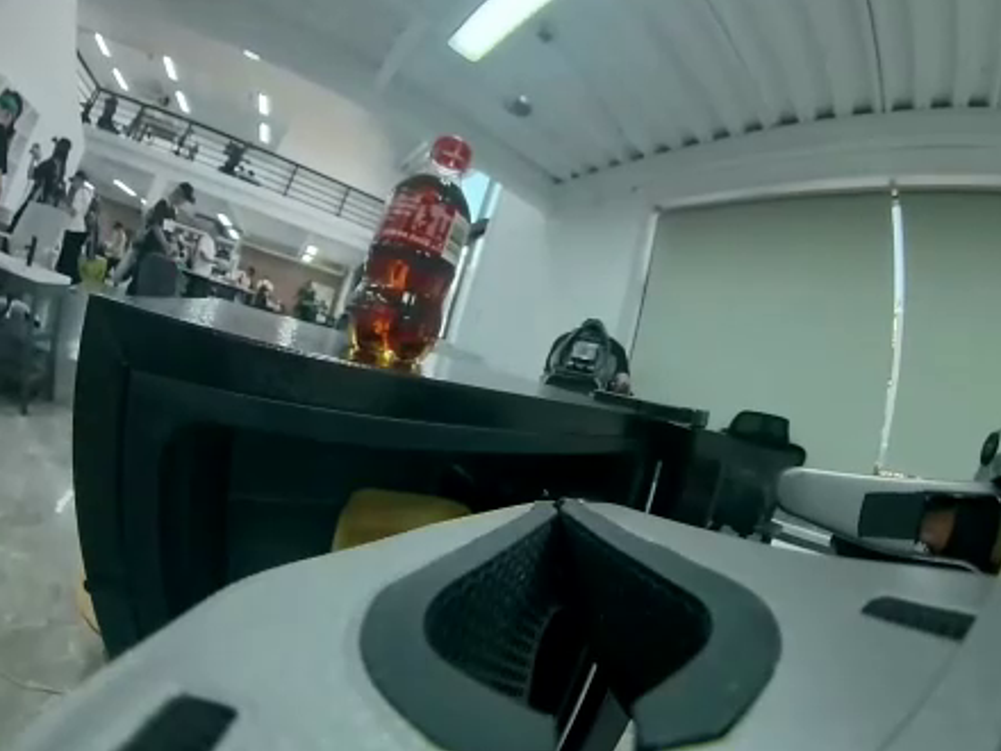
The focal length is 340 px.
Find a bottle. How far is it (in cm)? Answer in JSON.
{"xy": [394, 310], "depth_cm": 19.3}
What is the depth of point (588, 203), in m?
2.902
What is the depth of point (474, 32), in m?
1.337
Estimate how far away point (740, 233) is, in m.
2.112
